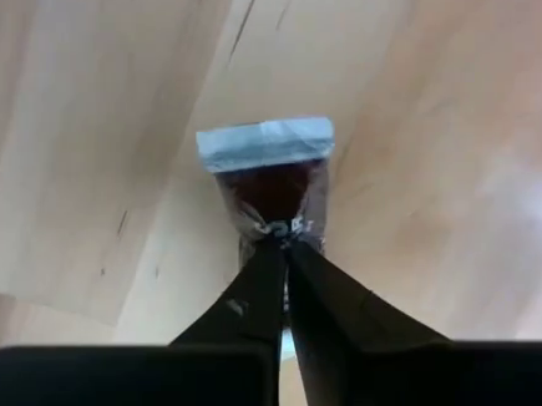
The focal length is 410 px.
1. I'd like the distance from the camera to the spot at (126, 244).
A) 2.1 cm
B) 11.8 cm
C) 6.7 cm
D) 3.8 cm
B
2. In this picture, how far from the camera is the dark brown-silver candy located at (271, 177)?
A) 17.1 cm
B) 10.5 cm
B
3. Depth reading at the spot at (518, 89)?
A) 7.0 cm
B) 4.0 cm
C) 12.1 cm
C
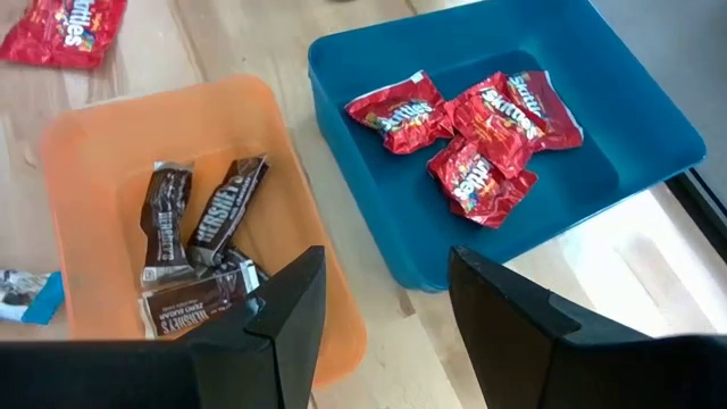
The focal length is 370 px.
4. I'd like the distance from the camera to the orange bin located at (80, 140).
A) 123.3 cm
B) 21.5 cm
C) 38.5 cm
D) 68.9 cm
B
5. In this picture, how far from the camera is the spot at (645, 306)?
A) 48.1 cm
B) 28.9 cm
B
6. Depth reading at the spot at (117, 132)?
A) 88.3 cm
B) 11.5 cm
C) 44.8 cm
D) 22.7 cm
D
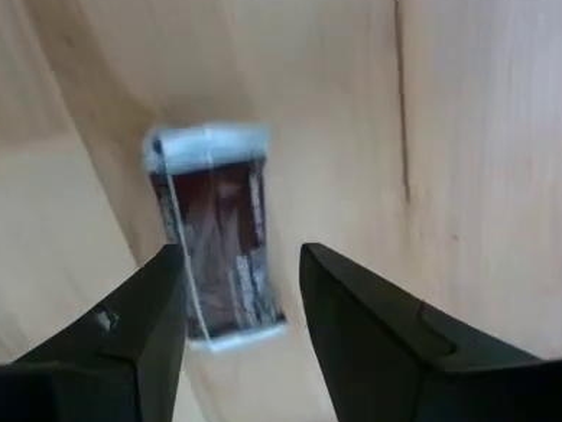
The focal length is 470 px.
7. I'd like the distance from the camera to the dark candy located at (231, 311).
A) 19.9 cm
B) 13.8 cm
B
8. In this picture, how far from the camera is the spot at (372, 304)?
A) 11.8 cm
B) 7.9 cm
B
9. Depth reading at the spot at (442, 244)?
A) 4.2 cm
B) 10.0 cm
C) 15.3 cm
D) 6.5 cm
C
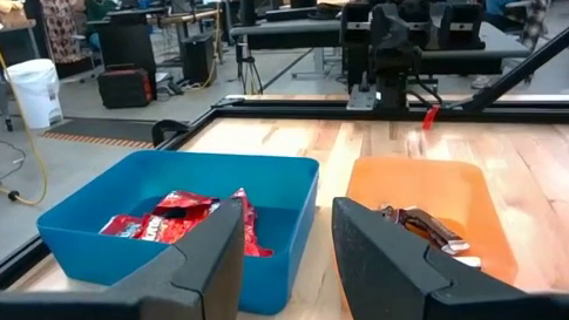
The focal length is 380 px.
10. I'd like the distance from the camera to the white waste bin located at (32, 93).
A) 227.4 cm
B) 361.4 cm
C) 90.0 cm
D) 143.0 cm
B
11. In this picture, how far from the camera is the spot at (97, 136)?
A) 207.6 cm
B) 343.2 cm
B
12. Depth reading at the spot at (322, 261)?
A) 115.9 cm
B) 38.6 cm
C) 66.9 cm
B
